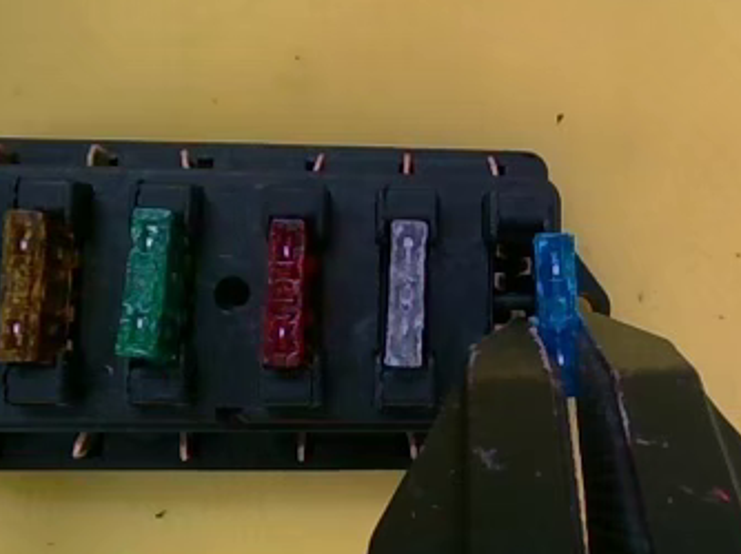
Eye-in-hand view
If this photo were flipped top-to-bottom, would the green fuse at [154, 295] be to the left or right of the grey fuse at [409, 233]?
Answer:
left
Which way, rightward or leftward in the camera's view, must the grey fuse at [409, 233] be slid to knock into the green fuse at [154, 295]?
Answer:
leftward
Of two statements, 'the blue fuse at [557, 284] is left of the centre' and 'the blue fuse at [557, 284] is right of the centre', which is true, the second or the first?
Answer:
the second
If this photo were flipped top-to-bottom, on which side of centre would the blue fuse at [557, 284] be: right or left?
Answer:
right
